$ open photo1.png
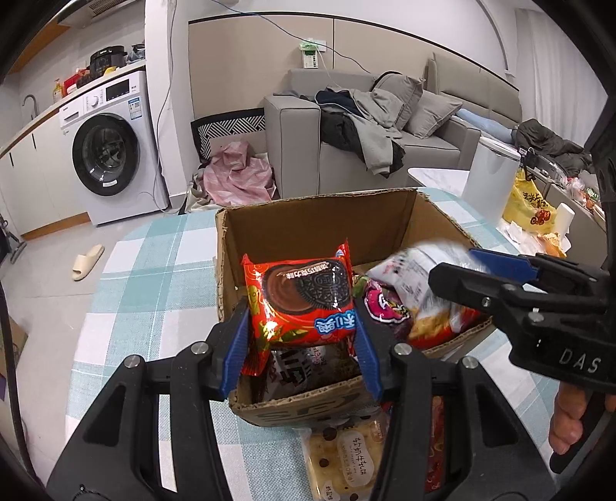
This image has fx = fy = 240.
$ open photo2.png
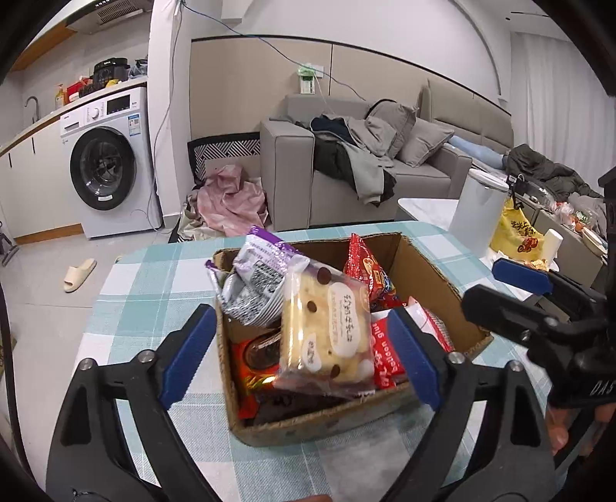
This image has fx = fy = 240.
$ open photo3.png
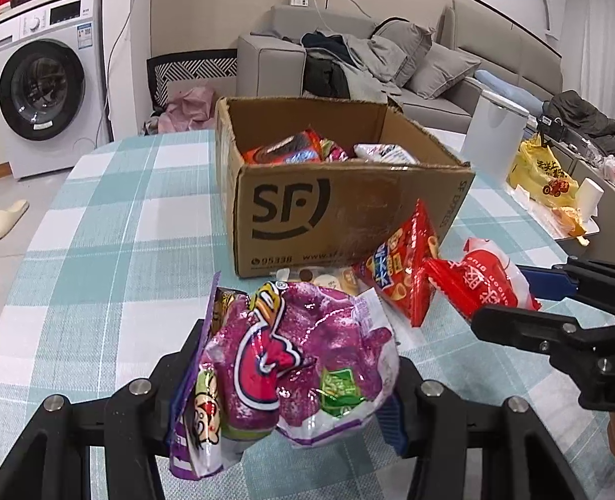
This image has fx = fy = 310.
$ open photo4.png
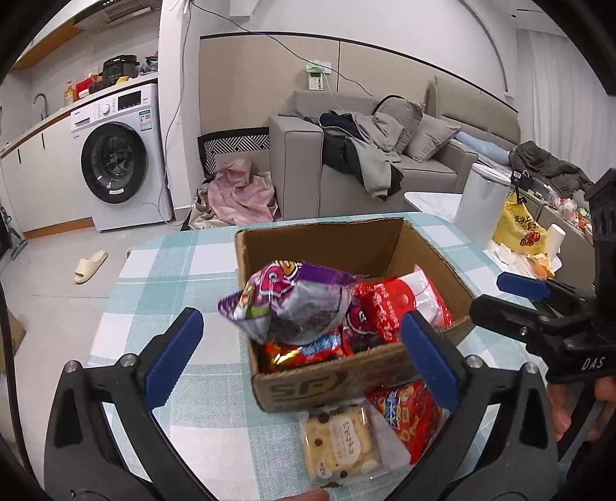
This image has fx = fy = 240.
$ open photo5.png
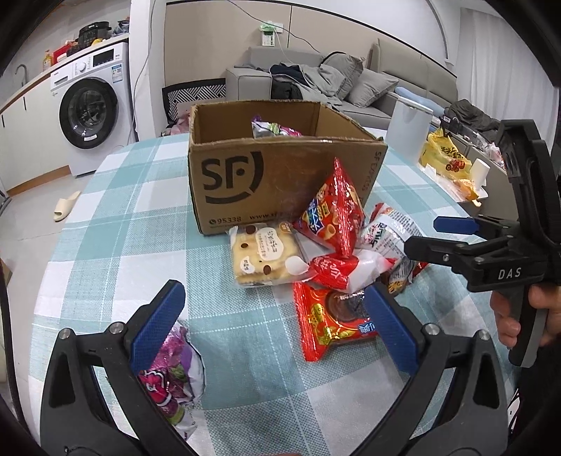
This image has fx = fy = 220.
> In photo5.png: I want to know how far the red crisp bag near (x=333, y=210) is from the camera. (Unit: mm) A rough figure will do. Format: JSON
{"result_mm": 189}
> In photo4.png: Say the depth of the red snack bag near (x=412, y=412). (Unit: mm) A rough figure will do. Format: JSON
{"result_mm": 144}
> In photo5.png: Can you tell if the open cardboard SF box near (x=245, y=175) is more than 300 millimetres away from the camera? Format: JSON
{"result": false}
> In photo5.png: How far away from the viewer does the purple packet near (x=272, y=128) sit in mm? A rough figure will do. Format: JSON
{"result_mm": 206}
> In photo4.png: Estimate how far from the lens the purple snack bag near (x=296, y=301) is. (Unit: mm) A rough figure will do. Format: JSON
{"result_mm": 130}
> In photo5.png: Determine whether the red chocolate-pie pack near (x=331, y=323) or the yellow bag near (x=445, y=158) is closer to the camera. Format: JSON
{"result": "red chocolate-pie pack"}
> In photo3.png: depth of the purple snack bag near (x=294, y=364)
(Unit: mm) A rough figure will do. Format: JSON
{"result_mm": 86}
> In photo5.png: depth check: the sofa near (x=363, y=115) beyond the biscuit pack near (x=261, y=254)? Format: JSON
{"result": true}
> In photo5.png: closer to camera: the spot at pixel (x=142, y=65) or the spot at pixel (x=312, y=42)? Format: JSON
{"result": "spot at pixel (x=142, y=65)"}
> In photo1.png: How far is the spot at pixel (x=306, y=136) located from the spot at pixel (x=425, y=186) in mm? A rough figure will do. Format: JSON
{"result_mm": 585}
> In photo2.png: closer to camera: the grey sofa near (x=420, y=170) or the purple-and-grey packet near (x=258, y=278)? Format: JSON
{"result": "purple-and-grey packet"}
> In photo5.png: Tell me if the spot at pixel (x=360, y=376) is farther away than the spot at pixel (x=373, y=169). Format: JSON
{"result": false}
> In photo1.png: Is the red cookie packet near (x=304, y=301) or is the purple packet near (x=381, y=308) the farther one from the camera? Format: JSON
{"result": "purple packet"}
